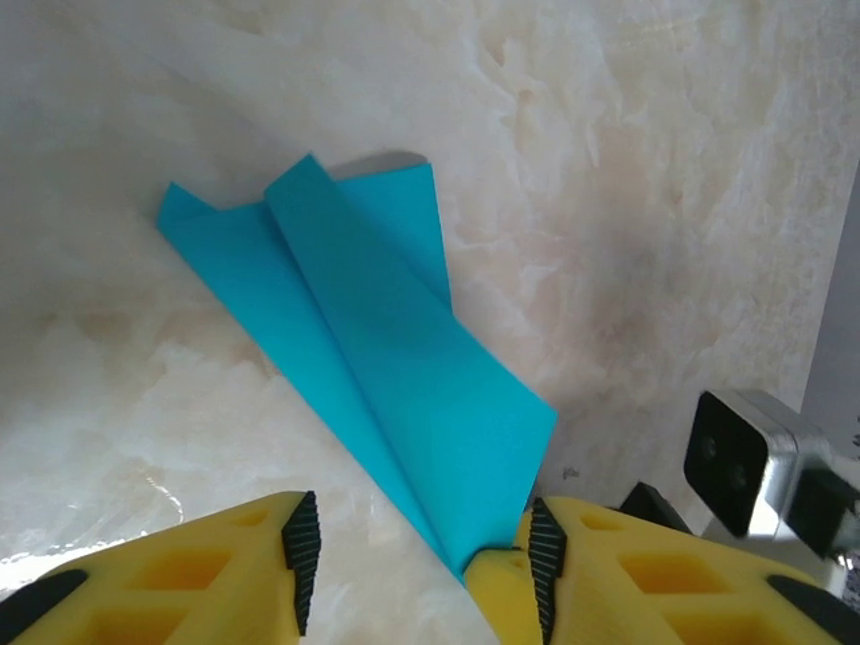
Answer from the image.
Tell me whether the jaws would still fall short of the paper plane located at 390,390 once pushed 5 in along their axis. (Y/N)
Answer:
N.
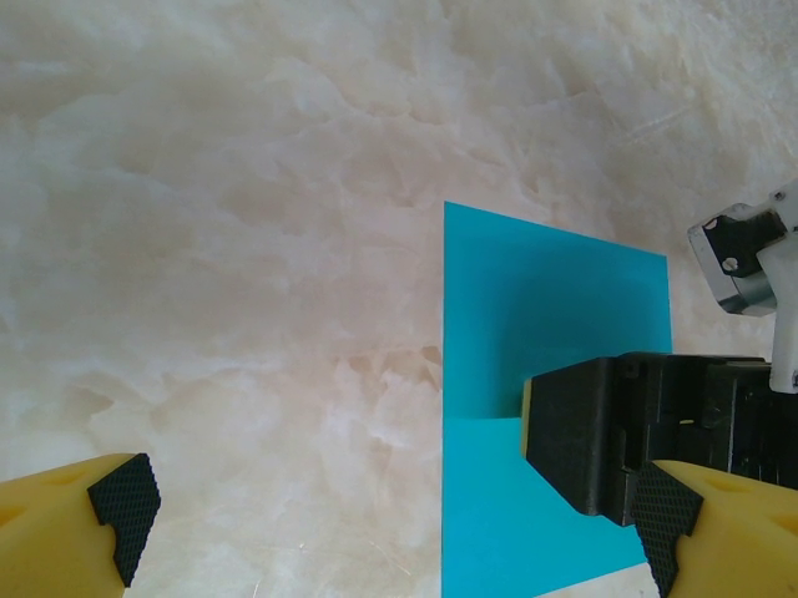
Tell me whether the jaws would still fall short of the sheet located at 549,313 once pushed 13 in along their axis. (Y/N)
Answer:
N.
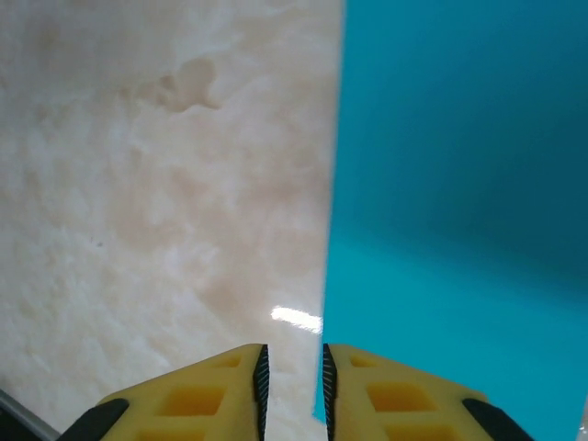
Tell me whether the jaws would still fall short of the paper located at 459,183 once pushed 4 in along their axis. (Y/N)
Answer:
N.
